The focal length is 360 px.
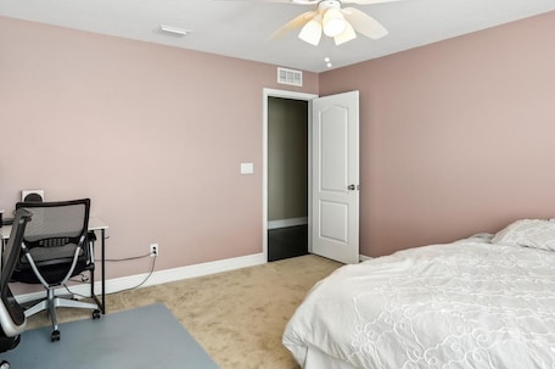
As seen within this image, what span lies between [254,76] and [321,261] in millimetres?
2482

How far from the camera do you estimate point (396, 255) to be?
2.54m

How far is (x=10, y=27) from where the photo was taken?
278 cm

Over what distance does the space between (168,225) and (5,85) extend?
1.94 m

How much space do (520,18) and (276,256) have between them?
360 cm

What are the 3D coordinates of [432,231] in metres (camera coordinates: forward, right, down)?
(3.81, 1.58, 0.48)

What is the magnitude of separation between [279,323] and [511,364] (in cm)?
182

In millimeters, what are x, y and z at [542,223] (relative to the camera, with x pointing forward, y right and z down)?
(2796, 1951, 279)

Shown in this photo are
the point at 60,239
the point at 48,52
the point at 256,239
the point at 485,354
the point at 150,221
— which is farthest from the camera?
the point at 256,239

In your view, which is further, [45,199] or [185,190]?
[185,190]

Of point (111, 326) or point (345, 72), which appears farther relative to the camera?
point (345, 72)

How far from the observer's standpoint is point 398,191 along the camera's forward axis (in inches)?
161

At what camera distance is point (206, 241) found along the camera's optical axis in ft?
13.3

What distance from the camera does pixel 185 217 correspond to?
3881mm

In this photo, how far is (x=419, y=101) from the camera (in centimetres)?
383

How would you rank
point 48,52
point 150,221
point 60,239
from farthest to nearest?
1. point 150,221
2. point 48,52
3. point 60,239

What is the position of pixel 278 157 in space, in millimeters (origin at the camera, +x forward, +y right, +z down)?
(6488, -6, -503)

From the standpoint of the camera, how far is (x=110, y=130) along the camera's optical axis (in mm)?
3339

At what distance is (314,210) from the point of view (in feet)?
16.0

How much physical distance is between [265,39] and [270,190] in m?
3.34

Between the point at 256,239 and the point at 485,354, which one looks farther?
the point at 256,239

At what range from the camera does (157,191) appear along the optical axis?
367cm

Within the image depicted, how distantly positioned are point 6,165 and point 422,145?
12.9 ft
